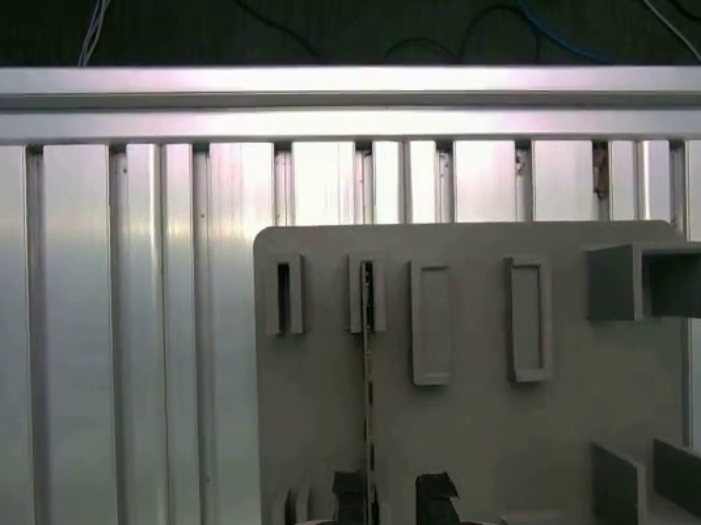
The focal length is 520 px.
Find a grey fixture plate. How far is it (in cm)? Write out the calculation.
Pixel: (512, 440)
Endpoints: (260, 416), (683, 408)
Apparent size = sqrt((683 - 260)^2 + (416 - 408)^2) = 423 px
Actual size: about 20.7 cm
Depth = focal length * actual size / apparent size = 520 * 20.7 / 423 = 25.4 cm
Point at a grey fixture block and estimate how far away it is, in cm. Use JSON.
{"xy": [682, 508], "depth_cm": 23.1}
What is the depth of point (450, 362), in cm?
24.5
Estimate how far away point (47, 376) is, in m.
0.249
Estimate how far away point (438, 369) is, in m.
0.239
